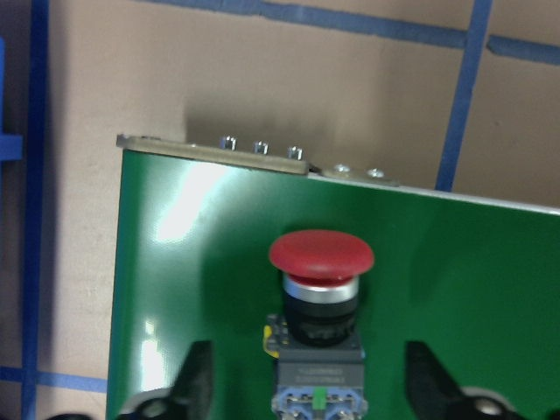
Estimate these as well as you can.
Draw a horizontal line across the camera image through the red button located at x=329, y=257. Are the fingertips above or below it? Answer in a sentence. The fingertips appear below the red button located at x=329, y=257 in the camera image.
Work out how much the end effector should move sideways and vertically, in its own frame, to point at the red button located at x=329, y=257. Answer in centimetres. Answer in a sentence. The gripper should go 0.6 cm right and 3.9 cm up.
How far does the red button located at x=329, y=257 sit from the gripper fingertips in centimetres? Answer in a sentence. I'd put it at 4.0 cm.
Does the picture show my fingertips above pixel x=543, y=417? Yes.
